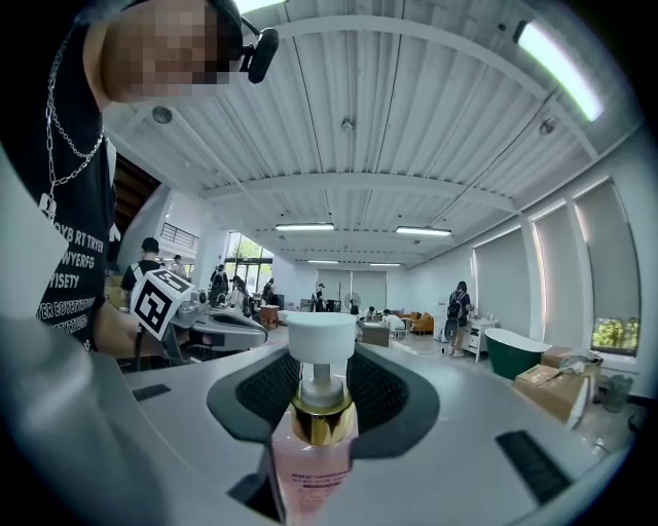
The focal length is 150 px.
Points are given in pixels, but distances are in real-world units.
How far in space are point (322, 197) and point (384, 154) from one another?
1.272 m

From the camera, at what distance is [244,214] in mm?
3162

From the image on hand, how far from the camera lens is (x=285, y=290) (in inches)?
233.33

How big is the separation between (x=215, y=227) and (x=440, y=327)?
6.370m

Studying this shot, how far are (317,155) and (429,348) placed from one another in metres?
4.703

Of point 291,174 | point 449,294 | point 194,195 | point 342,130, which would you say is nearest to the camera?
point 342,130

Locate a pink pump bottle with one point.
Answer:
[314, 453]

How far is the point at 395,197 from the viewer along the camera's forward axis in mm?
2363

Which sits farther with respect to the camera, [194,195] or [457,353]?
[457,353]

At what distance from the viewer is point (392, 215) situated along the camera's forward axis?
115.56 inches

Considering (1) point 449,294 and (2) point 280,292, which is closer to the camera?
(1) point 449,294

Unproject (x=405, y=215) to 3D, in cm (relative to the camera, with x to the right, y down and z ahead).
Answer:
(164.6, -102.1, 287.0)

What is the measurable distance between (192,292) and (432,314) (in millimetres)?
6151

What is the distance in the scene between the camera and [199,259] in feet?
7.527

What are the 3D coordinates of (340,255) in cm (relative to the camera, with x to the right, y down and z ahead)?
(52.4, -32.5, 515.4)

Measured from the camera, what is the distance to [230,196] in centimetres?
215.2

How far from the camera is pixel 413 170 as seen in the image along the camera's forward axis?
67.27 inches

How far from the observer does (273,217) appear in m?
3.317
